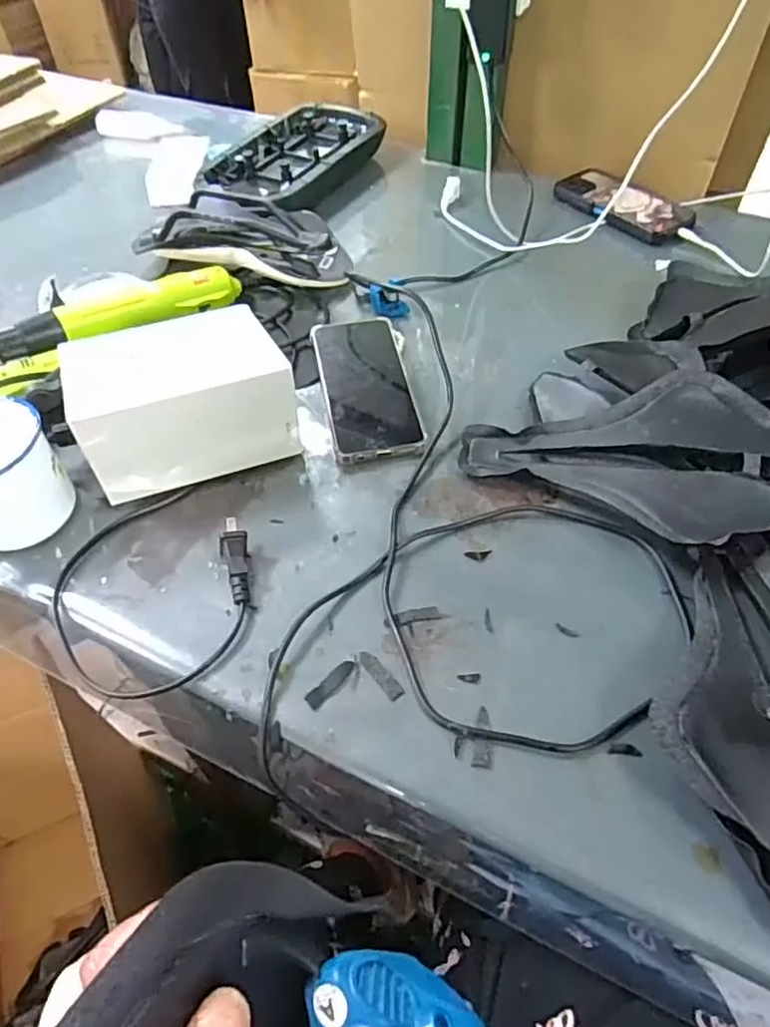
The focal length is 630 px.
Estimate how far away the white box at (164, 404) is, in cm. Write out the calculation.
Edges: (70, 429), (294, 378)
Real span across the view ≈ 18.2 cm
Span in pixels = √((294 − 70)² + (429 − 378)²) = 230 px
Depth = focal length × real span / span in pixels = 630 × 18.2 / 230 = 49.9 cm
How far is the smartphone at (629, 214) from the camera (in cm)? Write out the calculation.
Edges: (566, 176), (691, 229)
Real span across the view ≈ 16.9 cm
Span in pixels = √((691 − 566)² + (229 − 176)²) = 136 px
Depth = focal length × real span / span in pixels = 630 × 16.9 / 136 = 78.3 cm
